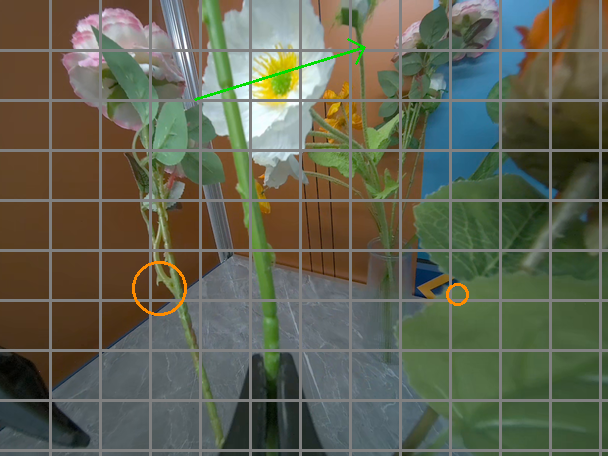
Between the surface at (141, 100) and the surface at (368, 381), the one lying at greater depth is the surface at (368, 381).
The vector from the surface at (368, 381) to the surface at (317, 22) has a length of 0.49 metres.
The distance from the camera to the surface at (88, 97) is 0.17 metres.
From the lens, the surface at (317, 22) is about 0.10 metres away.
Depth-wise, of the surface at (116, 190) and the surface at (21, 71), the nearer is the surface at (21, 71).
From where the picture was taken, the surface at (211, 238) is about 0.88 metres away.
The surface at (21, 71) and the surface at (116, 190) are 0.26 metres apart.
